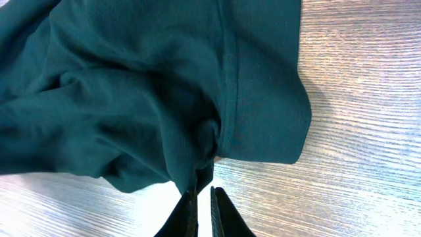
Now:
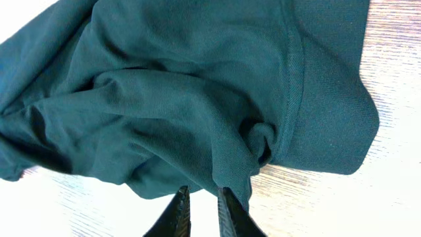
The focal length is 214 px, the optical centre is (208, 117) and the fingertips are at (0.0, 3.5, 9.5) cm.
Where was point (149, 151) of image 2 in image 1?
[116, 146]
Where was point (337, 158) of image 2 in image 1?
[277, 150]
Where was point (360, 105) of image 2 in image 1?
[293, 99]
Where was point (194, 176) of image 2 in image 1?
[158, 169]
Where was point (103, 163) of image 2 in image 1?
[80, 159]
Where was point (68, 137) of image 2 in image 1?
[43, 136]
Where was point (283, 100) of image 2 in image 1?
[222, 97]
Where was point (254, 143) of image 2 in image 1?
[202, 137]
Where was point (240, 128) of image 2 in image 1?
[189, 123]
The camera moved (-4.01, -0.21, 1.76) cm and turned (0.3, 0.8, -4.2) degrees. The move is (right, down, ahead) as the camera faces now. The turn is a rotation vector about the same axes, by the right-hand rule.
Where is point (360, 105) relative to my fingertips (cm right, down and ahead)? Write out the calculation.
In image 1: (293, 99)
Lens distortion: small
With the camera's turn undone = (293, 99) rotated by (-0.3, -0.8, 4.2) degrees = (291, 106)
Shift in x = 291 - 360 = -69 px
Pixels from centre = 291 - 208 = 83 px
Depth = (focal length * move right - pixels from centre * move ahead) / shift = (214 * (-4.01) - 83 * 1.76) / (-69) = (-858.14 - 146.08) / (-69) = -1004.22 / (-69) = 14.6 cm
Right of the camera = (x - centre x) * depth / focal length = (360 - 208) * 14.6 / 214 = 10.4 cm
Down from the camera = (y - centre y) * depth / focal length = (105 - 117) * 14.6 / 214 = -0.8 cm
Offset = (right, down, depth) - fingertips = (10.4, -0.8, 14.6) - (0.0, 3.5, 9.5) = (10.4, -4.3, 5.1) cm
Between the fingers? no
